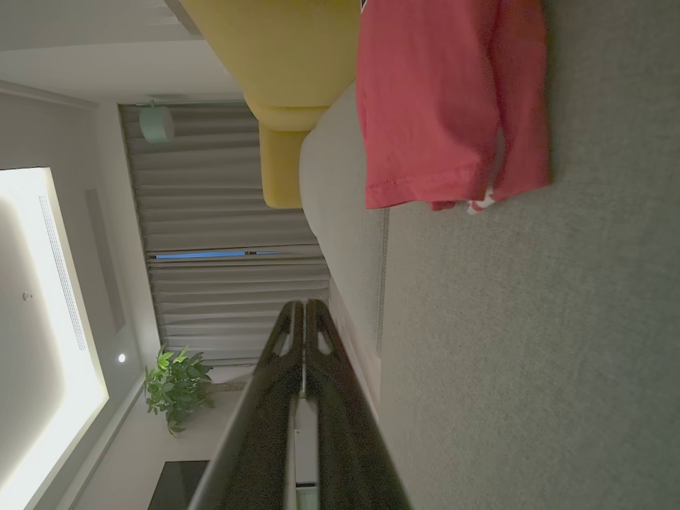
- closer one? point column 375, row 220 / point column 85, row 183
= point column 375, row 220
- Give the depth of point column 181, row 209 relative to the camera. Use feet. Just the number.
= 11.7
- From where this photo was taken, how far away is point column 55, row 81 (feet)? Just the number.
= 7.0
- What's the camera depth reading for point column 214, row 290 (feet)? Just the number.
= 12.6
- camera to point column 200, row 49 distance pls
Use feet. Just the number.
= 5.6
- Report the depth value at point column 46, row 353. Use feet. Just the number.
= 8.3
